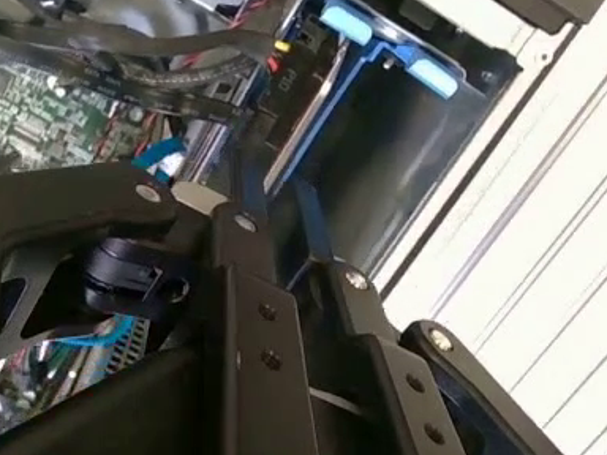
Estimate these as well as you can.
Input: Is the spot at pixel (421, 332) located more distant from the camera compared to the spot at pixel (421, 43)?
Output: No.
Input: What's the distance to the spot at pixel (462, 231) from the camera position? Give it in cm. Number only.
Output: 39.0
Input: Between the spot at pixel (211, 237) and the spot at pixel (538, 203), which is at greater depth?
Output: spot at pixel (538, 203)
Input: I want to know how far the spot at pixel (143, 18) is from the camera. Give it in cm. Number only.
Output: 32.2
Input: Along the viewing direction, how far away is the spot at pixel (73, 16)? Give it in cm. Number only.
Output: 31.3
